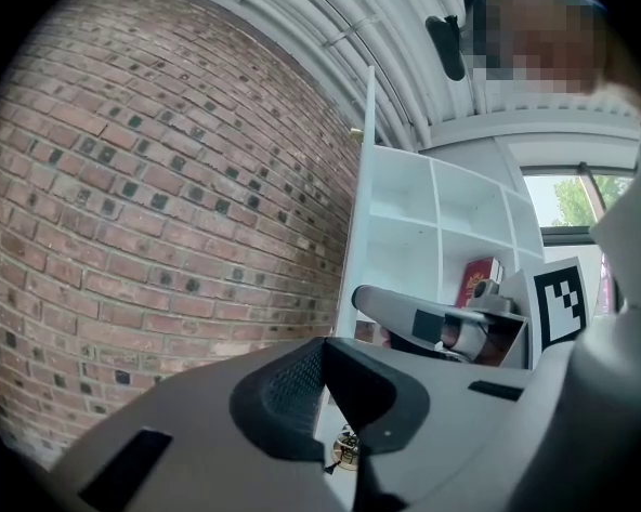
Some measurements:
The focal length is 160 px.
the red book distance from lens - 0.520 m.
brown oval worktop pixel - Not in frame.
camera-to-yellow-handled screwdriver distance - Not found.
